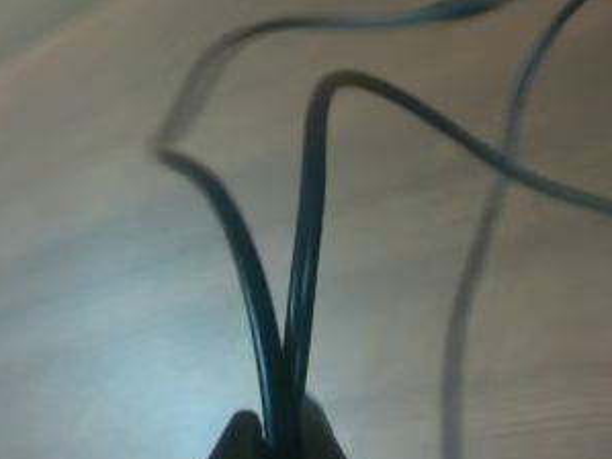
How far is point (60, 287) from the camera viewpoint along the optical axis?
0.453 meters

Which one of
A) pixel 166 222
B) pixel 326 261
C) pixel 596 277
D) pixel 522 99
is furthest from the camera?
pixel 166 222

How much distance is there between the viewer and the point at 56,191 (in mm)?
480

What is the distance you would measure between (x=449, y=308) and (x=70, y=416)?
0.252 meters

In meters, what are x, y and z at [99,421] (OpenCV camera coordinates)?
(-0.127, 0.118, 0.408)

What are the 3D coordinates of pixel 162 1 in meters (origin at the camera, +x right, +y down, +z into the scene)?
(-0.105, -0.167, 0.476)

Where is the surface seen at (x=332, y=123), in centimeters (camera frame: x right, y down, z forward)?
(1.5, -6.1, 38.0)

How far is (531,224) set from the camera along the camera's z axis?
1.031 ft

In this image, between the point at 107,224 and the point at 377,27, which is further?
the point at 107,224

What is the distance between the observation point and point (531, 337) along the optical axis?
0.990ft

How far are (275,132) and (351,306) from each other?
118 millimetres

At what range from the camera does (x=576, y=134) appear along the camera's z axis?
31.4 centimetres

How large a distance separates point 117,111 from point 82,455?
23.2cm

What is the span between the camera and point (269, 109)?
40.4cm

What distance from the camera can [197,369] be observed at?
0.382 meters

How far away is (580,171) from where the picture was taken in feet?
1.014

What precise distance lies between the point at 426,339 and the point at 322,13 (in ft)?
0.679

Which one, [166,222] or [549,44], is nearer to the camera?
[549,44]

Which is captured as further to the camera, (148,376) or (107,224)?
(107,224)

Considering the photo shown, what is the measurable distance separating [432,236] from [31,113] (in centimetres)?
34.9

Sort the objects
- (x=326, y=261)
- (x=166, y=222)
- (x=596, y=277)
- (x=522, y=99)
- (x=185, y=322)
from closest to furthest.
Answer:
(x=596, y=277), (x=522, y=99), (x=326, y=261), (x=185, y=322), (x=166, y=222)

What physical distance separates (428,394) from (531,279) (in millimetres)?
71

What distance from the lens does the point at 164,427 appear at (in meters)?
0.384
